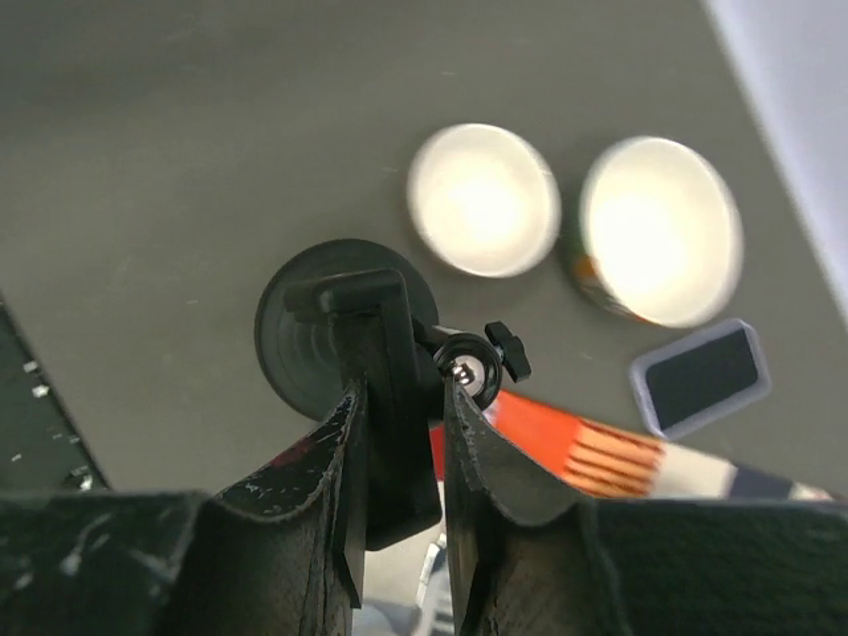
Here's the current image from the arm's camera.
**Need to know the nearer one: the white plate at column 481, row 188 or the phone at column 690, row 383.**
The white plate is the nearer one.

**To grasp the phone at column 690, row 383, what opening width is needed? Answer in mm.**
88 mm, roughly.

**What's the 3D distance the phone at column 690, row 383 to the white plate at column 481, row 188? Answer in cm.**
approx 27.6 cm

